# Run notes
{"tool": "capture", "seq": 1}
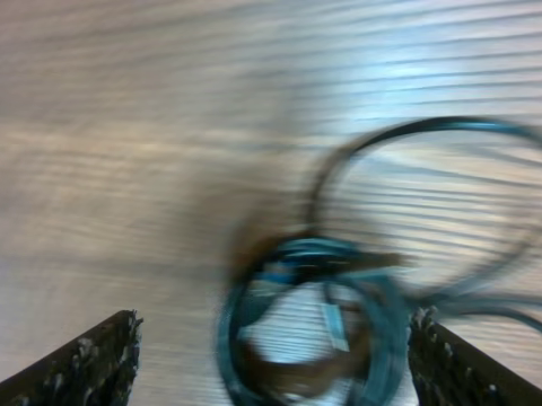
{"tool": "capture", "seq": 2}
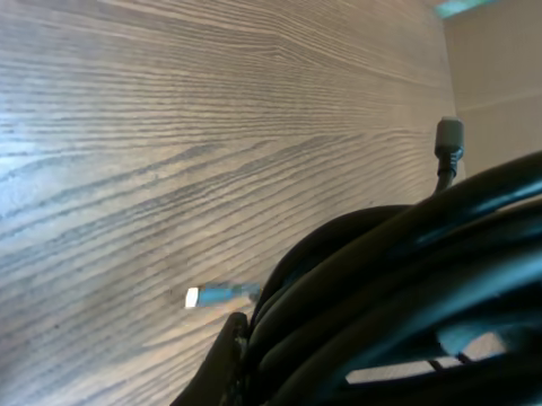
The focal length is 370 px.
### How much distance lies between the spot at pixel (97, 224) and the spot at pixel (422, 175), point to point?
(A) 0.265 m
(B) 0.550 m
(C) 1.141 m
B

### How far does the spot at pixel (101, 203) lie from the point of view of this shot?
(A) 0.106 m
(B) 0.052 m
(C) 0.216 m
C

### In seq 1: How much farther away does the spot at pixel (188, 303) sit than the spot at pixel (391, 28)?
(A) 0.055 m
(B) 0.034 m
B

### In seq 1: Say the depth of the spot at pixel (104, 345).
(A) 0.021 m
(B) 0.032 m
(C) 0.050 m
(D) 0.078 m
D

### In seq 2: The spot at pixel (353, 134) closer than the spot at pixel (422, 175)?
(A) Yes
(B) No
A

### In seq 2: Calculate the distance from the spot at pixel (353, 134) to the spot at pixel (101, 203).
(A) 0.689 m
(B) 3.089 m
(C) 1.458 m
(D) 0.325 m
D

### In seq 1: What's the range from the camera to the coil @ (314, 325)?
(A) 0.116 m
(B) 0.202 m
B

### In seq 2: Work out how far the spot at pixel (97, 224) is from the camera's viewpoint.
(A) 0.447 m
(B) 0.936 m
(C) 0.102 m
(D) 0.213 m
D

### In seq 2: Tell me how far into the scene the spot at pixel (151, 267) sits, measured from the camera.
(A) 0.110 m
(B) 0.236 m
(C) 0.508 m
B

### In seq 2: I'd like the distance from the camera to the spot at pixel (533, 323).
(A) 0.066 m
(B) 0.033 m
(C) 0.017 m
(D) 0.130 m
A

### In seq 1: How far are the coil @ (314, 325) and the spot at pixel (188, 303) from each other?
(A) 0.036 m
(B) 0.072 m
B

